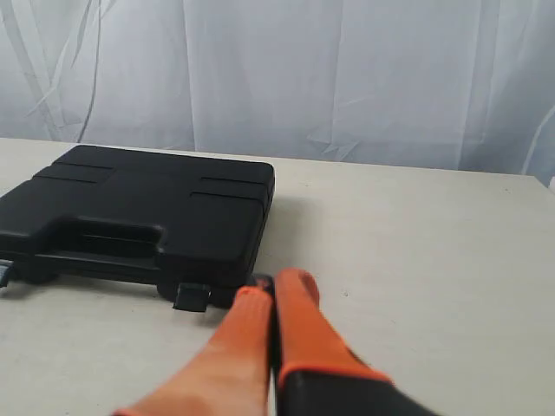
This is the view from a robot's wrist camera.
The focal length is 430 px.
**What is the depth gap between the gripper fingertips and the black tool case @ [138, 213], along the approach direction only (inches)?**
About 10.5 in.

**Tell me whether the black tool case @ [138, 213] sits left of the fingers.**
yep

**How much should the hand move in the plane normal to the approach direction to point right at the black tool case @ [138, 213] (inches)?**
Left 4.9 in / down 3.5 in.

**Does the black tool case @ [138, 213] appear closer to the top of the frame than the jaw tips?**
Yep.

